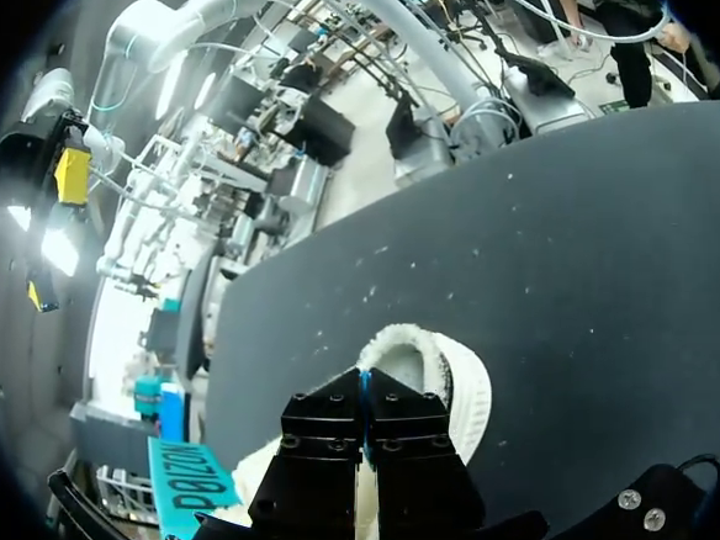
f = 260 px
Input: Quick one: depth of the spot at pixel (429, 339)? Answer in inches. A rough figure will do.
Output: 5in.
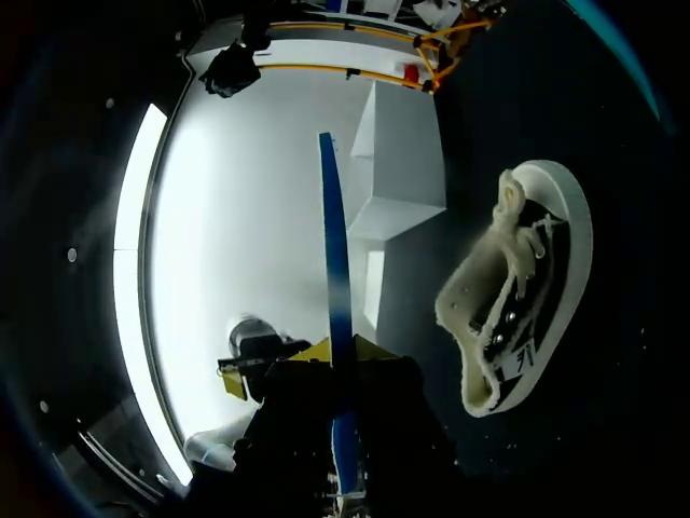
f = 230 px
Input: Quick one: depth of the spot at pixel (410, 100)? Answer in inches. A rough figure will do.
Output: 15in.
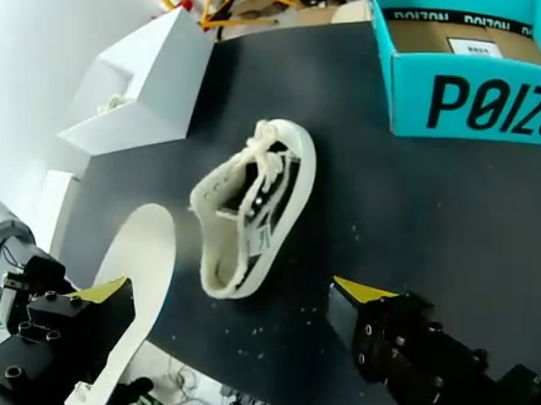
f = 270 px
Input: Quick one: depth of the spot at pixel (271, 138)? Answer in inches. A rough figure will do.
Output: 13in.
